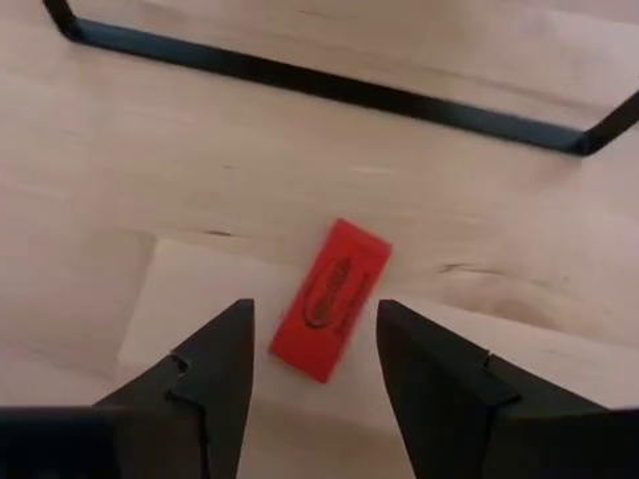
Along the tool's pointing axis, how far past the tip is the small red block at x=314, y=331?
15 millimetres
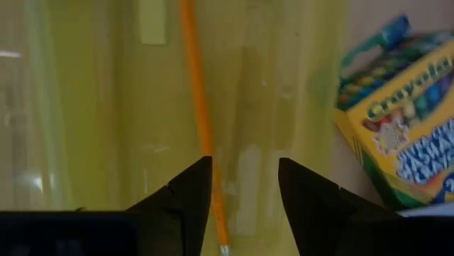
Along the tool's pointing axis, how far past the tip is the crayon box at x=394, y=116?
29 millimetres
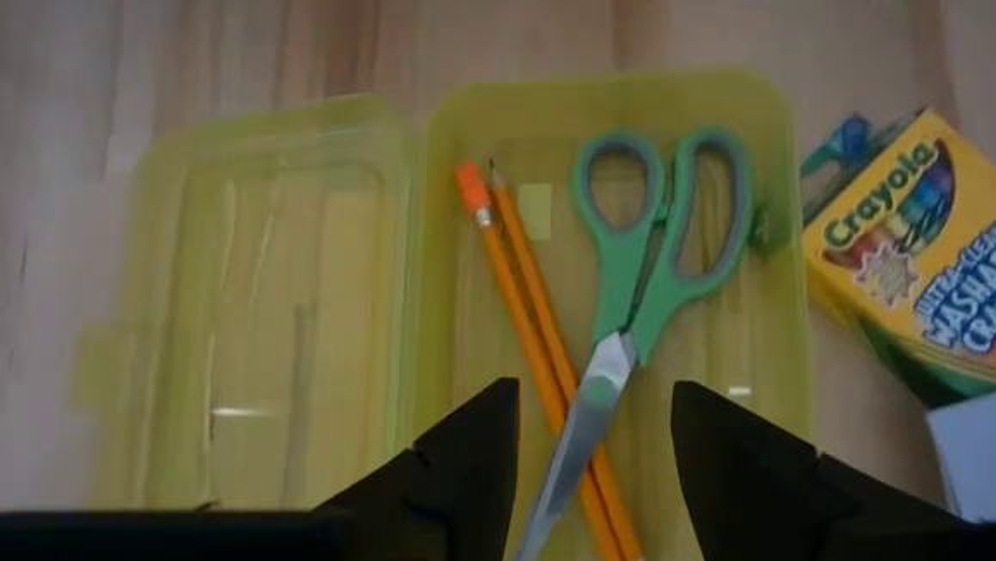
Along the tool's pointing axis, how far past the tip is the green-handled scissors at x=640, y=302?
109 millimetres
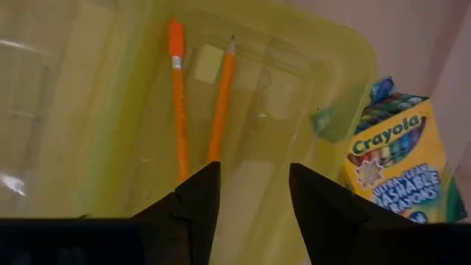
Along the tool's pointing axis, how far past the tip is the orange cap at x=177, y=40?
70 millimetres
